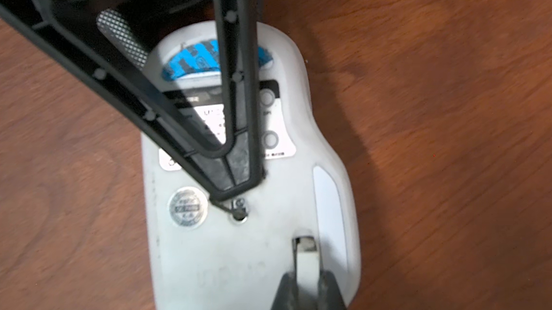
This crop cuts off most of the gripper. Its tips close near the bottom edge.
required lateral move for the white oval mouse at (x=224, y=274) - Left.
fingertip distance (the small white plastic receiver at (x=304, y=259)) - 0.011 metres.
